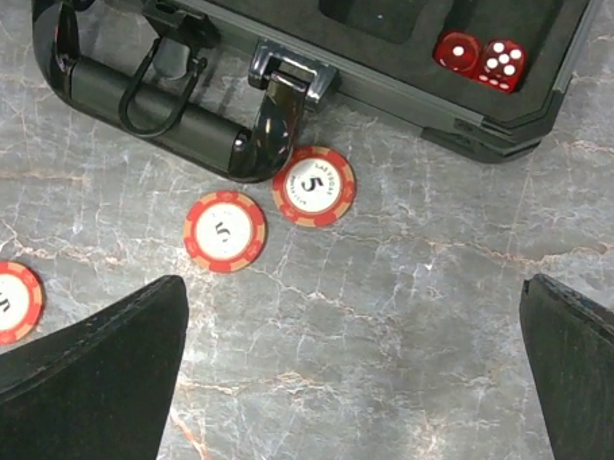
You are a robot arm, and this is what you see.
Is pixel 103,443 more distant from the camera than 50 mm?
yep
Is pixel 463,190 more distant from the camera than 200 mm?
yep
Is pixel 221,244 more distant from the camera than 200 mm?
yep
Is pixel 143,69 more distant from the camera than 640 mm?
nope
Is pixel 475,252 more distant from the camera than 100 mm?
yep
